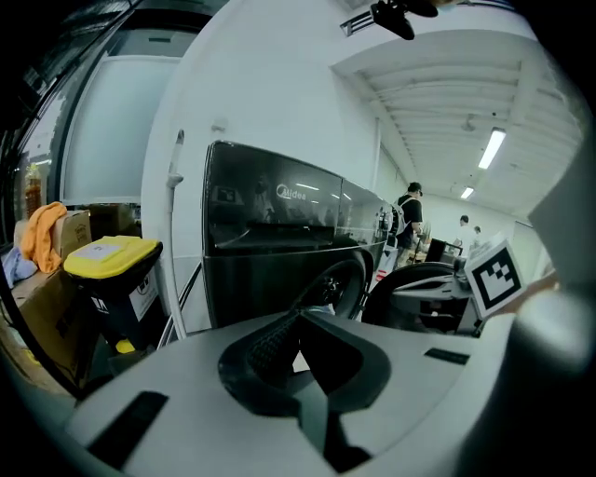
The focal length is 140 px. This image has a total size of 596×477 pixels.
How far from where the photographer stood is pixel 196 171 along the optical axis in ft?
2.053

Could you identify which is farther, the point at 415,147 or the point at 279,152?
the point at 415,147

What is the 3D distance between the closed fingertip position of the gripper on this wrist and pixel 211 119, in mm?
990

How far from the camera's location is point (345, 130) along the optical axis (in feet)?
4.048

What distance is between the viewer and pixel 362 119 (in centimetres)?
137.6

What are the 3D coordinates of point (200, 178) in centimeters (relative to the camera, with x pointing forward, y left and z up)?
(64.7, 52.6, 33.9)

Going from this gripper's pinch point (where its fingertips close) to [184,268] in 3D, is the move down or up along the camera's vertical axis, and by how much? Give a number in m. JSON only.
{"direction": "down", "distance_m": 0.086}

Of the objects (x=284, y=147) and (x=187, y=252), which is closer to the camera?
(x=187, y=252)

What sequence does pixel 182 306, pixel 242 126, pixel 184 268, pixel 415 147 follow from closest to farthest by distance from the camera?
pixel 182 306 → pixel 184 268 → pixel 242 126 → pixel 415 147

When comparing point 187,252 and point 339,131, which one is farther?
point 339,131

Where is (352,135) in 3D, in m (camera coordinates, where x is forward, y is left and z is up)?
(1.323, -0.630, 1.192)

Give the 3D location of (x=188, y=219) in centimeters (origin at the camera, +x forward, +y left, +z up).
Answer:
(66.5, 60.0, 11.6)

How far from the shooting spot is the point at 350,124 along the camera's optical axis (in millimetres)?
1262

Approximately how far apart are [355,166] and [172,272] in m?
1.838

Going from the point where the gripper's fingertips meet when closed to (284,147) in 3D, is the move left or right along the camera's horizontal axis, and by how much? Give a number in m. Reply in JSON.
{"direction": "left", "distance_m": 0.097}

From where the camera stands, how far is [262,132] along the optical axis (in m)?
0.774

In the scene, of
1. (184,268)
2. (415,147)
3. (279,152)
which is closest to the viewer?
(184,268)

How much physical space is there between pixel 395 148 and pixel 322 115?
2321 millimetres

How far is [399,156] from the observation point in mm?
2512

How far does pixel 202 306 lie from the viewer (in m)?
0.687

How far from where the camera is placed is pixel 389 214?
419 mm

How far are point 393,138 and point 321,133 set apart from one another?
6.864ft

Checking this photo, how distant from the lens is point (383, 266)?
4.525ft

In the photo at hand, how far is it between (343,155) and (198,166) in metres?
1.319

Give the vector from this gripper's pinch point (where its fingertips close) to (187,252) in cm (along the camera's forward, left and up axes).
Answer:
(59.0, 64.4, -2.0)

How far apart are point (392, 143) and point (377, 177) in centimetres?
83.5

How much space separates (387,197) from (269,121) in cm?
306.4
